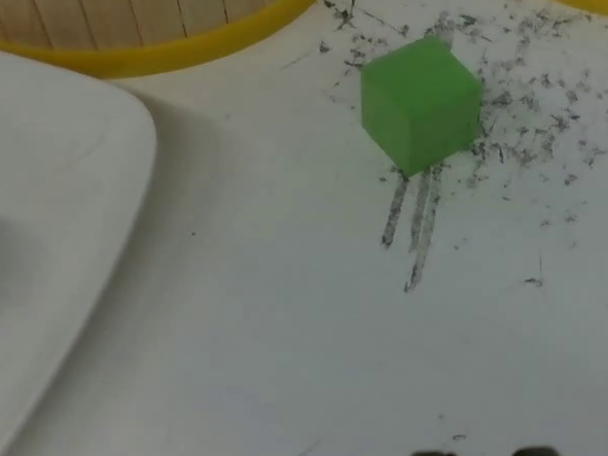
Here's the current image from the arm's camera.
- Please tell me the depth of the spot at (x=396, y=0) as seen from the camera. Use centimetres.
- 43.2 centimetres
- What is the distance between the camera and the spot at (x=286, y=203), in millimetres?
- 368 millimetres
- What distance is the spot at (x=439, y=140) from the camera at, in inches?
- 14.3 inches
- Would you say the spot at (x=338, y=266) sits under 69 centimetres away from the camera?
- yes
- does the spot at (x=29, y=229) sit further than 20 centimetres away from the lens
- yes
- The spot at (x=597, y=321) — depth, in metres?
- 0.326 metres
